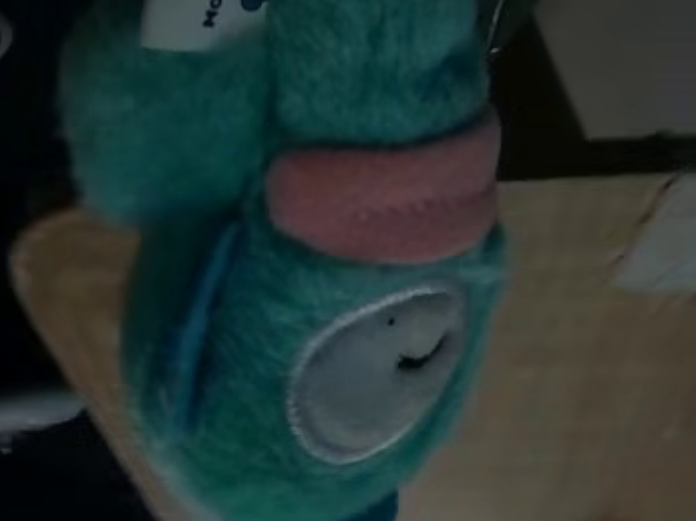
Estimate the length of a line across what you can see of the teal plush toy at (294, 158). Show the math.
True size ≈ 4.6 cm
Opposite edges: (78, 174), (497, 144)
Size in the image = √((497 − 78)² + (174 − 144)²) = 420 px
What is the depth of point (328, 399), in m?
0.09
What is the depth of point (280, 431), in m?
0.09
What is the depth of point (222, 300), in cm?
8.6
